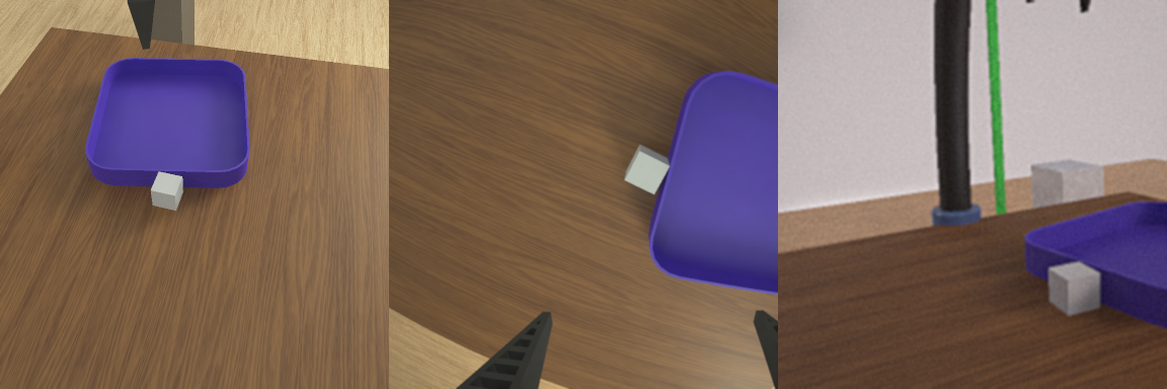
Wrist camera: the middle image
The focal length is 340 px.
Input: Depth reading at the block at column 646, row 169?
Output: approx. 37.5 centimeters
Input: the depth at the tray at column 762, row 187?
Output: approx. 39.2 centimeters
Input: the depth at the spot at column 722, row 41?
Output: approx. 34.5 centimeters
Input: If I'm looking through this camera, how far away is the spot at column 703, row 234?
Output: approx. 42.6 centimeters
